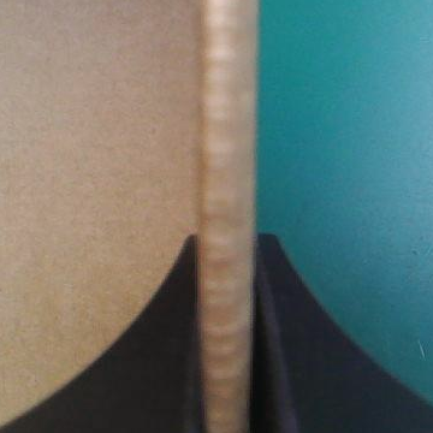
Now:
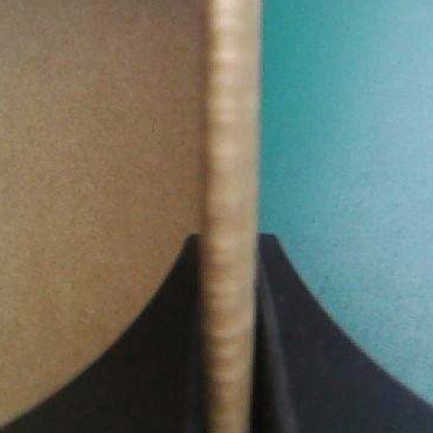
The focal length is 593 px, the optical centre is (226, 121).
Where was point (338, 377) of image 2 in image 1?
on the gripper
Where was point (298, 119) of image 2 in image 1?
[277, 51]
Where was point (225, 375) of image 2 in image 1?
moved
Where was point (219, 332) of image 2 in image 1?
moved
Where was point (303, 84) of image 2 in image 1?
[282, 18]
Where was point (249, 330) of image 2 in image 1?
moved
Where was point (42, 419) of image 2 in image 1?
on the gripper
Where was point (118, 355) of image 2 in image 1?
on the gripper
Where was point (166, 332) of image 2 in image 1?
on the gripper
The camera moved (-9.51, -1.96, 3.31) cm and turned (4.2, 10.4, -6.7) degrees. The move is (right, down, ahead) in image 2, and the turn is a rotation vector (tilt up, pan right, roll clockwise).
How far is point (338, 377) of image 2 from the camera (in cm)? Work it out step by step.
In image 1: it moves with the camera, so can't triangulate
Depth ~ 7.2 cm
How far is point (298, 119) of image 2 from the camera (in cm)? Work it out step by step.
In image 1: (277, 51)
Lens distortion: small
Without the rotation = (277, 51) rotated by (-4.2, -10.4, 6.7) degrees = (175, 95)
Shift in x = 175 - 298 = -123 px
Pixels from centre = 175 - 226 = -51 px
Depth = (focal length * move right - pixels from centre * move ahead) / shift = (593 * (-9.51) - (-51) * 3.31) / (-123) = (-5639.43 - (-168.81)) / (-123) = -5470.62 / (-123) = 44.5 cm
